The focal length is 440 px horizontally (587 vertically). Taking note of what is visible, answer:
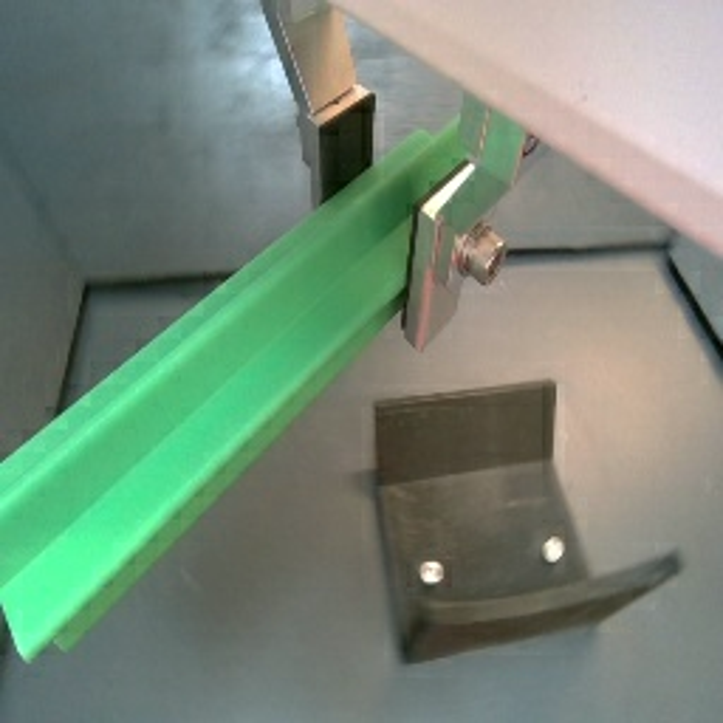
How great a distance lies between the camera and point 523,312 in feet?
1.188

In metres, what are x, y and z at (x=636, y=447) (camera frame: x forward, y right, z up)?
(0.311, 0.201, -0.044)

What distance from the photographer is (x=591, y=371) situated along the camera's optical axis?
339 millimetres

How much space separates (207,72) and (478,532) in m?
0.311

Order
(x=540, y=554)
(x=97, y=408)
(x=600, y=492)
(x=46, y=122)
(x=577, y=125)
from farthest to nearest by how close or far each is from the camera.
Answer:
(x=46, y=122)
(x=600, y=492)
(x=540, y=554)
(x=97, y=408)
(x=577, y=125)

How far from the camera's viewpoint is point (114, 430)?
10.1 centimetres

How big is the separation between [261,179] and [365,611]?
246 millimetres

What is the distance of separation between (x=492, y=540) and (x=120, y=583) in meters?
0.221

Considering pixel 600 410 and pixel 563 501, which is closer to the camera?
pixel 563 501

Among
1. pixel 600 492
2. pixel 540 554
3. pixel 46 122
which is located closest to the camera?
pixel 540 554

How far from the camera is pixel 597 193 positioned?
391mm

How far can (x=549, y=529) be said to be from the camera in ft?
0.893

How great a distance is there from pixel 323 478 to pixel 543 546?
138 millimetres

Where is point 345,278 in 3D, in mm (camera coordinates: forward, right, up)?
(131, -2, 19)

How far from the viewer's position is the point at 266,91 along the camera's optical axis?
33.7 cm

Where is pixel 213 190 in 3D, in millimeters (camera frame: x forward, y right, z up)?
(340, -108, 101)

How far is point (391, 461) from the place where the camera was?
276 mm

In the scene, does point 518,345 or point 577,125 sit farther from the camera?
point 518,345

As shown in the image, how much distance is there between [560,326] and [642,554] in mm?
141

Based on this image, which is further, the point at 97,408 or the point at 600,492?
the point at 600,492

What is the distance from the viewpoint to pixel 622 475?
0.300m

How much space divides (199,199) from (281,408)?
0.875 ft

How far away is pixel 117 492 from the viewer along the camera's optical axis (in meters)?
0.104
